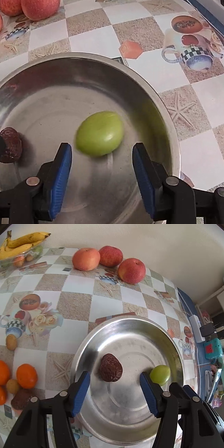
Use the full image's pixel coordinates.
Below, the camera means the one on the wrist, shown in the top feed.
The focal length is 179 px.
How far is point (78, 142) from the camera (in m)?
0.17
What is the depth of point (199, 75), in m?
0.20
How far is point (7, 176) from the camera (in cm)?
18.0
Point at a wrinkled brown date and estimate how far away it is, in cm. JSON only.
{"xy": [11, 145], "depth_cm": 17.1}
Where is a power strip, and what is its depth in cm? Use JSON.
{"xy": [221, 8], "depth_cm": 22.7}
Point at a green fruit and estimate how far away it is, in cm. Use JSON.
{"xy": [99, 133], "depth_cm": 16.5}
